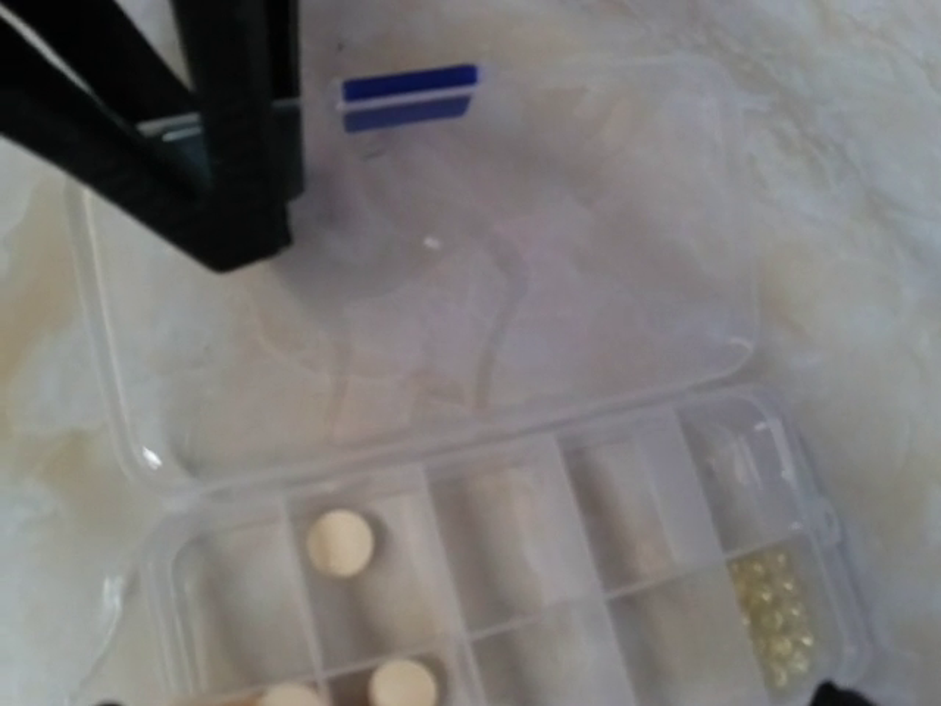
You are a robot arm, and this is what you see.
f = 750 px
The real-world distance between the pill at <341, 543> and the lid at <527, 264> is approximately 3.0 inches.
